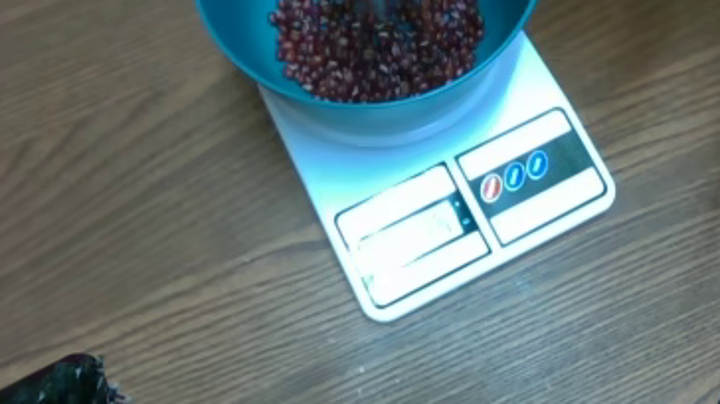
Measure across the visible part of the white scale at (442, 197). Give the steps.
Actual span ~ 15.1 cm
Edges: (317, 209), (562, 94)
Span in the image = sqrt((562 - 317)**2 + (209 - 94)**2) = 271 px
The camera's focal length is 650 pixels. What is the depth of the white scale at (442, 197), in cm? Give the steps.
Depth = focal length * actual span / span in the image = 650 * 15.1 / 271 = 36.2 cm
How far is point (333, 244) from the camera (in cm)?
34.1
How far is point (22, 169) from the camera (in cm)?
37.9
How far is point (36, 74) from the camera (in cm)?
40.1
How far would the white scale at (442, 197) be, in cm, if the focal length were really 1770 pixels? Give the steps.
Depth = focal length * actual span / span in the image = 1770 * 15.1 / 271 = 98.6 cm
